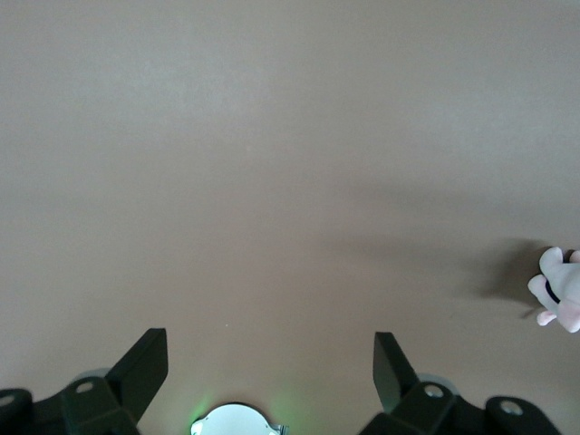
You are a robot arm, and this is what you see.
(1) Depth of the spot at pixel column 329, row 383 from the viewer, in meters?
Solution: 0.689
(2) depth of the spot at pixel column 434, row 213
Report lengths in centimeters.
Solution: 61.0
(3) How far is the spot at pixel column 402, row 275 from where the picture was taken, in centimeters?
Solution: 63.6
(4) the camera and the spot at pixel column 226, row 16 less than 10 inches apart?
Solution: no
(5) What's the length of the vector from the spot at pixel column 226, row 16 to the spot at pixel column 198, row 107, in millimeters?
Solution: 144
